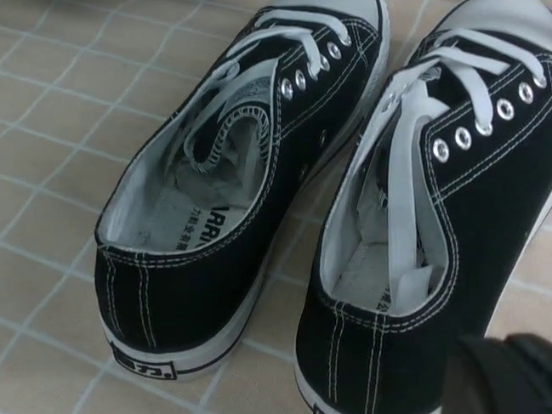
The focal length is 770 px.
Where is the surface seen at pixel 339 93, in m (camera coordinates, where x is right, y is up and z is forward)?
(0.030, 0.055, 0.381)

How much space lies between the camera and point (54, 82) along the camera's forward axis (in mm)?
492

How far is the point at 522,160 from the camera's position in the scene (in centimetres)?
34.9

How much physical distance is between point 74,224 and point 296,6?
0.163 m

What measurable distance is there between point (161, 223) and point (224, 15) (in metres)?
0.217

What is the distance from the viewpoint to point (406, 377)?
0.281 m

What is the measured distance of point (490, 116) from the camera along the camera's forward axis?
1.116ft

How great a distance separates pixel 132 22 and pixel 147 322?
286 millimetres

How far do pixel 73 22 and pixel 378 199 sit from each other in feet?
1.010

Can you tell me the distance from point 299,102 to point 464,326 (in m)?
0.124

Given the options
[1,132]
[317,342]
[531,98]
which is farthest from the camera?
[1,132]

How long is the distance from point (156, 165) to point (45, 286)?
0.291 ft

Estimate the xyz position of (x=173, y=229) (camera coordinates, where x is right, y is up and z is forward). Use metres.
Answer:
(-0.048, -0.010, 0.357)

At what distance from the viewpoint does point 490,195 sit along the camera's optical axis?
33.0 centimetres

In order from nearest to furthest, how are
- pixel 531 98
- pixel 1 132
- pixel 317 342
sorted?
pixel 317 342 → pixel 531 98 → pixel 1 132

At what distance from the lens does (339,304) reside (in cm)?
26.5

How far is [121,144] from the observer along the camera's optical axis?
0.451 m

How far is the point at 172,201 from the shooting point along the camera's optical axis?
36.4 cm

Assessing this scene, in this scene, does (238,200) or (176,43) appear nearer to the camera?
(238,200)

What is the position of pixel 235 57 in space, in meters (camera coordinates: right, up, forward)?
(-0.020, 0.072, 0.371)

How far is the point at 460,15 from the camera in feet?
1.308

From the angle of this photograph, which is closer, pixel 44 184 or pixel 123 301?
pixel 123 301

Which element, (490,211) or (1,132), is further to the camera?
(1,132)
